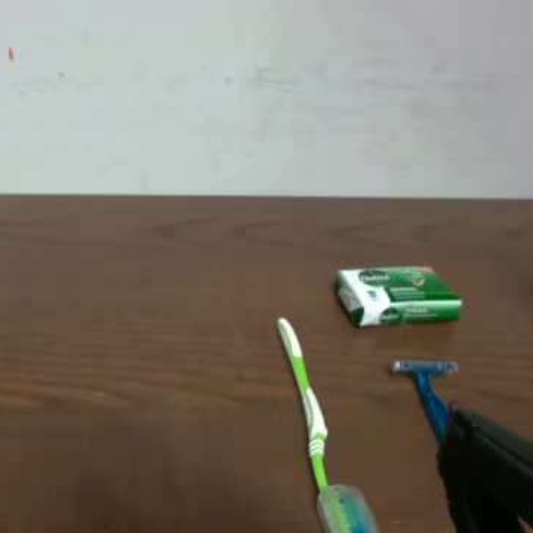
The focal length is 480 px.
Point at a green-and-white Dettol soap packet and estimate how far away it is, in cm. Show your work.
Location: (397, 295)
Edges: (340, 299), (454, 292)
Size in pixels = sqrt((454 - 340)^2 + (299 - 292)^2) = 114 px
Real size ≈ 9.3 cm
Distance = focal length * real size / size in pixels = 480 * 9.3 / 114 = 39.2 cm
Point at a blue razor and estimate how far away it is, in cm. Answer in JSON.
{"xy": [424, 370], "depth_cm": 33.9}
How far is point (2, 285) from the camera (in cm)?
43.6
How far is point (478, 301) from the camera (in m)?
0.429
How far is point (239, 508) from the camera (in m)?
0.257
